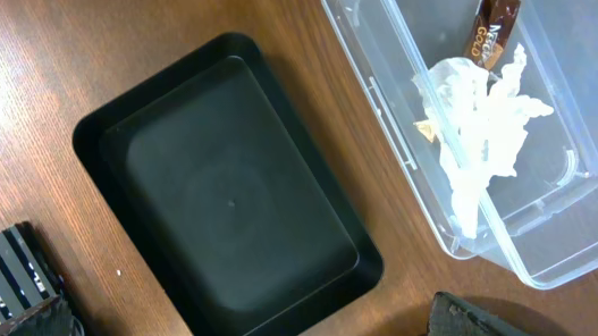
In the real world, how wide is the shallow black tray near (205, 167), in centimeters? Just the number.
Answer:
19.5
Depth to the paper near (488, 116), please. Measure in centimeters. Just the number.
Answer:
33.9
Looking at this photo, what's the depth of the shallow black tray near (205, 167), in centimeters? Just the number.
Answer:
36.6
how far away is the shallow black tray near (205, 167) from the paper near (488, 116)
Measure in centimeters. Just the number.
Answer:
27.1
